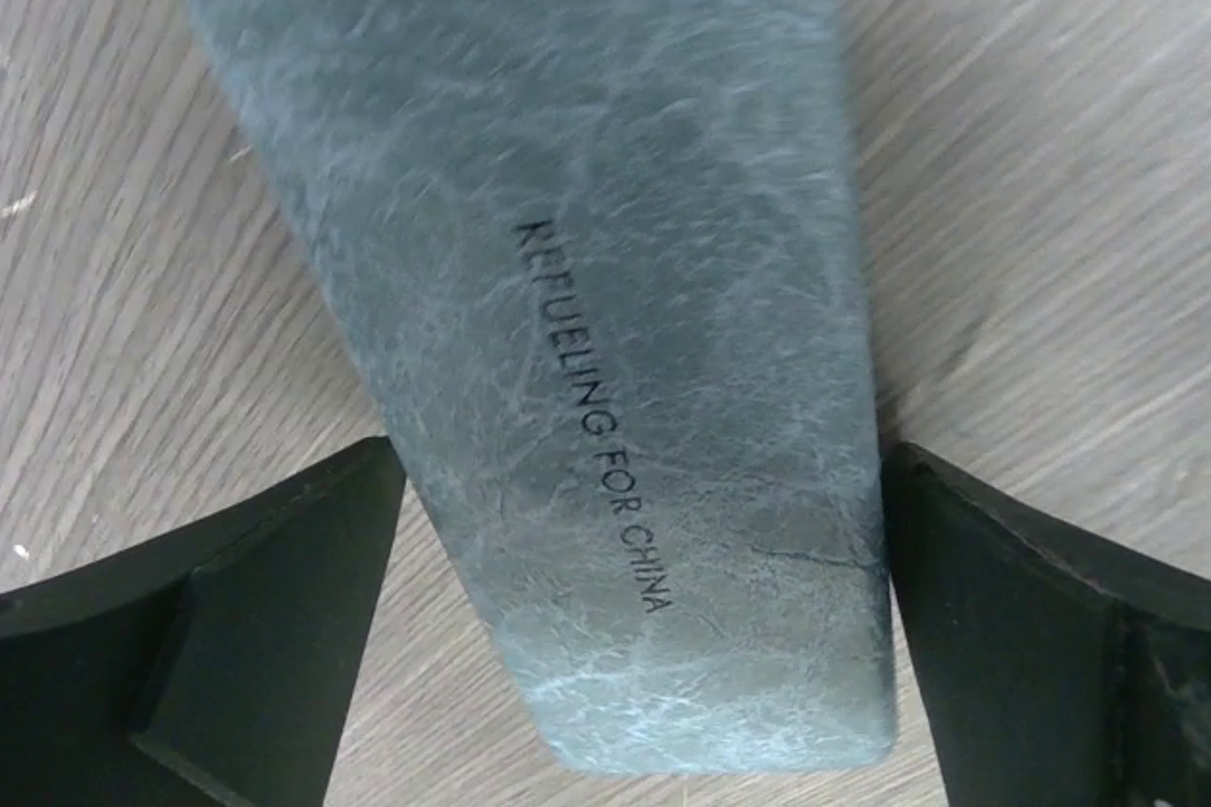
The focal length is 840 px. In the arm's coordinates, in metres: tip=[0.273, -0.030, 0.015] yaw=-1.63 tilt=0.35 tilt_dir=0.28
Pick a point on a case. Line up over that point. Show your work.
Case: pixel (613, 230)
Spot straight below the gripper: (631, 455)
Offset right in the image ≈ 0.002 m
Offset up in the image ≈ 0.054 m
Image right, in the arm's axes = (cos(yaw), sin(yaw)) = (cos(-1.63), sin(-1.63)) = (-0.059, -0.998)
Image up, in the arm's axes = (-sin(yaw), cos(yaw)) = (0.998, -0.059)
Move = offset right × image right + offset up × image up = 0.002 × (-0.059, -0.998) + 0.054 × (0.998, -0.059) = (0.054, -0.005) m
New position = tip + move = (0.273, -0.030) + (0.054, -0.005) = (0.327, -0.035) m
Distance to move = √(0.054² + (-0.005)²) = 0.054 m
Lined up before moving (within 0.02 m)? 0.054 ≥ 0.02, so no
